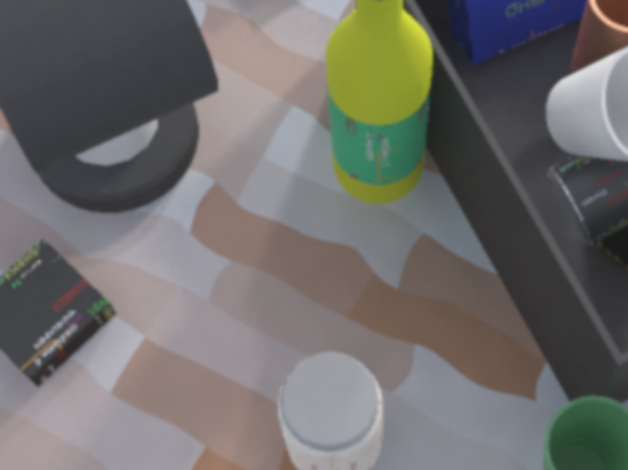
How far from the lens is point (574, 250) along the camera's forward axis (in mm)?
1069

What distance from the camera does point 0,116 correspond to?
113.9 cm

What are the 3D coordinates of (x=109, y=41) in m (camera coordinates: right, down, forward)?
(-0.112, -0.106, 0.731)

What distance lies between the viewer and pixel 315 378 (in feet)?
2.986

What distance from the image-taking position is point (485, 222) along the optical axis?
3.387 ft

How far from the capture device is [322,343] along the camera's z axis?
41.48 inches

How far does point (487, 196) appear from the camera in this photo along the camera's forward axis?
993 millimetres

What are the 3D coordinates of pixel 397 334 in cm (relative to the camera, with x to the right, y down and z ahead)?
(6.7, 7.9, 105.3)

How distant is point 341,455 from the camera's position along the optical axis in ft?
2.985

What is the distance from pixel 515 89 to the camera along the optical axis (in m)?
1.124

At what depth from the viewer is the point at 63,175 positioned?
1078 mm
